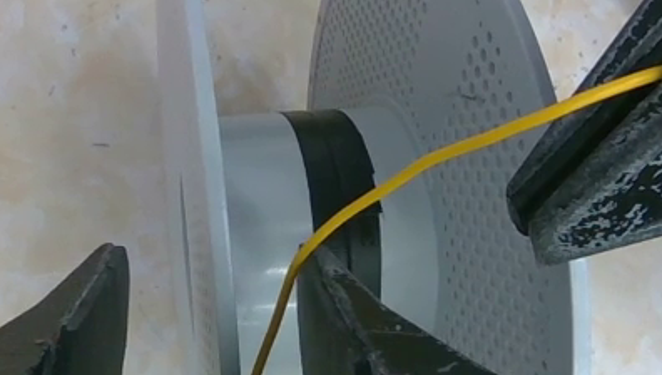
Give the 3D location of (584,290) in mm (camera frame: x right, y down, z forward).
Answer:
(45, 19, 142)

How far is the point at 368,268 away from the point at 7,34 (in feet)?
0.705

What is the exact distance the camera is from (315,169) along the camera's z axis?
0.618ft

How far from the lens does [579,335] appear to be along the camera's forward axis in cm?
14.1

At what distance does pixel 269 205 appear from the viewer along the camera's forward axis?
0.181m

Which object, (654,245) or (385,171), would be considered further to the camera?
(654,245)

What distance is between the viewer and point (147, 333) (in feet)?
1.000

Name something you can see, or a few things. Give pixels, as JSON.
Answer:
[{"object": "cable", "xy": [428, 163]}]

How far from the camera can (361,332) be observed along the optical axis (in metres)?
0.099

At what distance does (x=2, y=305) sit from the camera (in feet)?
0.955

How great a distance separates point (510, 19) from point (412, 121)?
0.050m

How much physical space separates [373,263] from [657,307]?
23.3 cm

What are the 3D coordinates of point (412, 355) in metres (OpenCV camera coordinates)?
(0.010, 0.021, 0.093)

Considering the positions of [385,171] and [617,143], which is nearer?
[617,143]

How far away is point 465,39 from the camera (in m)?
0.168

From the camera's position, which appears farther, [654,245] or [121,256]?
[654,245]

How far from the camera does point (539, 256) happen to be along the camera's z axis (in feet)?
0.427

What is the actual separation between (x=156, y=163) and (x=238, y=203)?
0.477 ft
